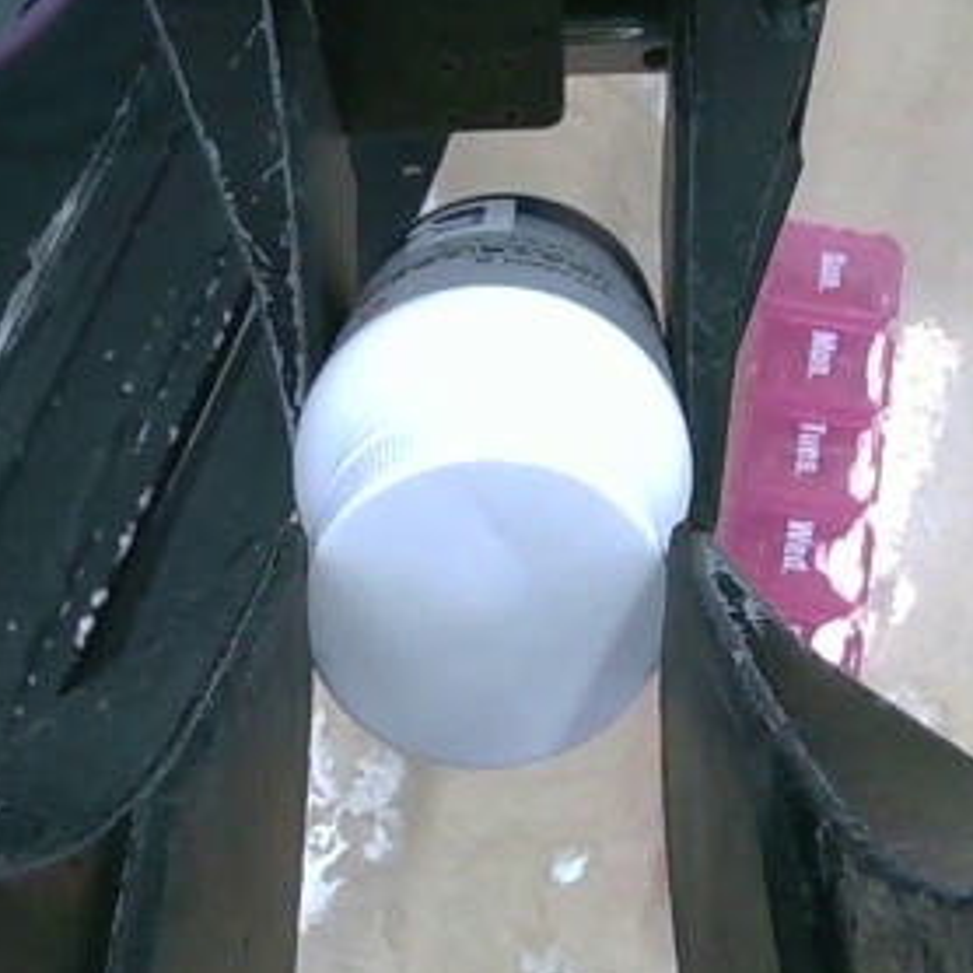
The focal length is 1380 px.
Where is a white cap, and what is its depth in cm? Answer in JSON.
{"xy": [495, 456], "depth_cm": 14.0}
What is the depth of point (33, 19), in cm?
44.9
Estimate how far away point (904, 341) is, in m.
0.42
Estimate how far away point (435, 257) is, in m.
0.18
